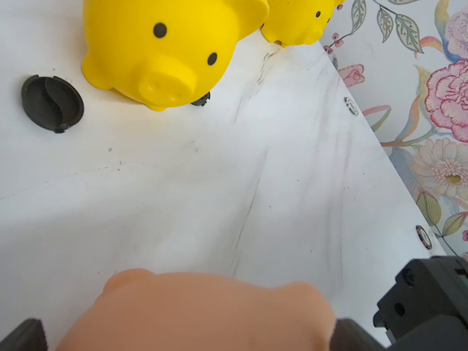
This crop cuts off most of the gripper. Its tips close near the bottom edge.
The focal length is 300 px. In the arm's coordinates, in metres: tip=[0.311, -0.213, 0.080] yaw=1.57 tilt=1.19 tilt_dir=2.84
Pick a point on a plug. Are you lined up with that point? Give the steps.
Plug: pixel (51, 102)
Where the gripper would land, going straight down: (190, 338)
Gap right in the picture ~ -0.055 m
Gap up in the picture ~ 0.121 m
Picture right, in the arm's axes = (cos(yaw), sin(yaw)) = (cos(1.57), sin(1.57)) = (0.001, 1.000)
Picture up, in the arm's axes = (-sin(yaw), cos(yaw)) = (-1.000, 0.001)
Move = gap right * picture right + gap up * picture up = -0.055 * (0.001, 1.000) + 0.121 * (-1.000, 0.001) = (-0.121, -0.055) m
Goal = tip + move = (0.311, -0.213) + (-0.121, -0.055) = (0.190, -0.268) m
Distance to move = sqrt((-0.121)**2 + (-0.055)**2) = 0.133 m
Lined up (within 0.02 m)? 0.133 >= 0.02, so no
